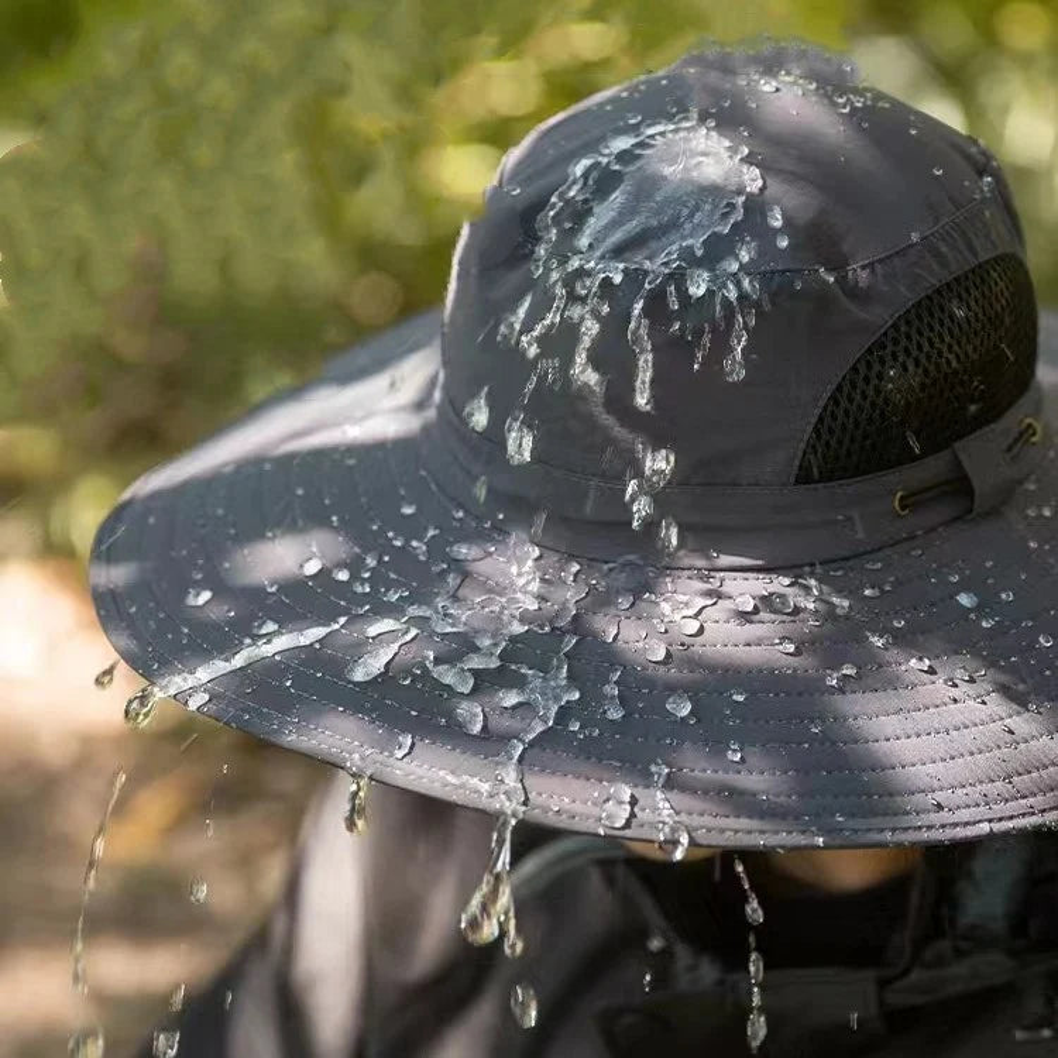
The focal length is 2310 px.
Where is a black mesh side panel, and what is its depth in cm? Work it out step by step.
Pixel: (930, 377)
Opposite edges: (797, 481), (1031, 287)
Span in pixels = √((1031 − 797)² + (481 − 287)²) = 304 px
Real span ≈ 9.6 cm
Depth = focal length × real span / span in pixels = 2310 × 9.6 / 304 = 72.9 cm
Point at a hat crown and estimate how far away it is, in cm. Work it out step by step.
Pixel: (707, 267)
Opposite edges: (445, 390), (978, 144)
Span in pixels = √((978 − 445)² + (390 − 144)²) = 587 px
Real span ≈ 18.4 cm
Depth = focal length × real span / span in pixels = 2310 × 18.4 / 587 = 72.4 cm
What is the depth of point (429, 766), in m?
0.693
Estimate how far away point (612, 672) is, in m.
0.715
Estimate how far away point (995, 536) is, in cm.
75.1
